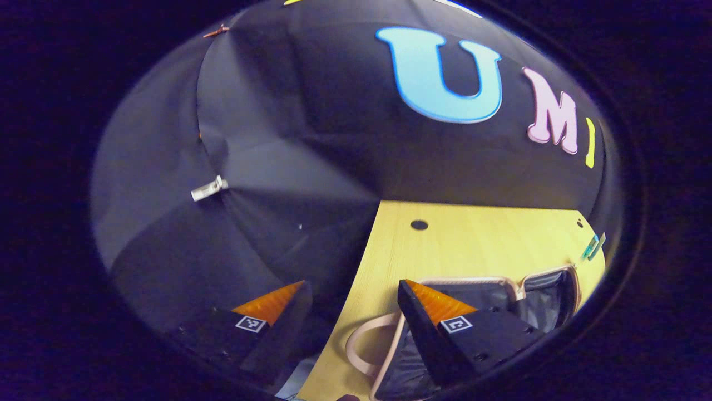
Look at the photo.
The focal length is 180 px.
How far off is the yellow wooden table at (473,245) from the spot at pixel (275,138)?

approximately 63.1 centimetres

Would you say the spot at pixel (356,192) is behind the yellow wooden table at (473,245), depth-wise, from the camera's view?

yes

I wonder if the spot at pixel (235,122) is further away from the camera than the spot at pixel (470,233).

no

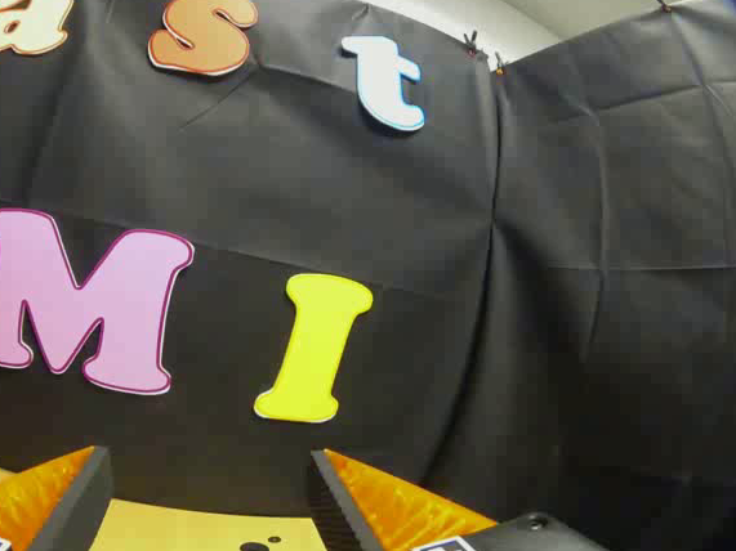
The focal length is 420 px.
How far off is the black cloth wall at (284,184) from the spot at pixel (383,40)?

approximately 49.9 centimetres

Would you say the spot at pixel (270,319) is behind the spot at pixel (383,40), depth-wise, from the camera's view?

no

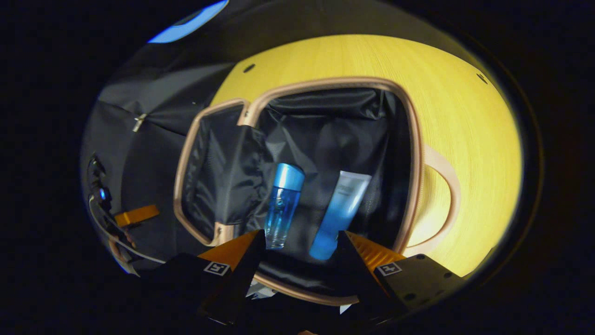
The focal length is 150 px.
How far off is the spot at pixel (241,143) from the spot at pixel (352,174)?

approximately 16.4 centimetres

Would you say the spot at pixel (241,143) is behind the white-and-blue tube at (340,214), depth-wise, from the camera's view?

yes

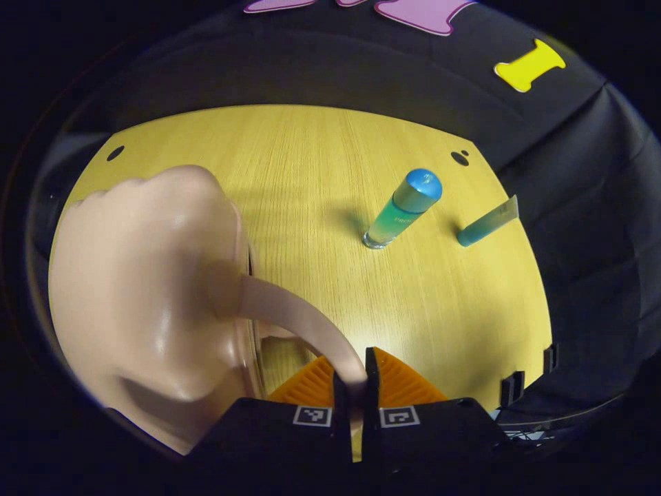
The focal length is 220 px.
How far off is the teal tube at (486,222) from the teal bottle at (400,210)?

approximately 18.6 centimetres

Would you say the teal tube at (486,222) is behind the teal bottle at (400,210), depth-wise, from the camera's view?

yes

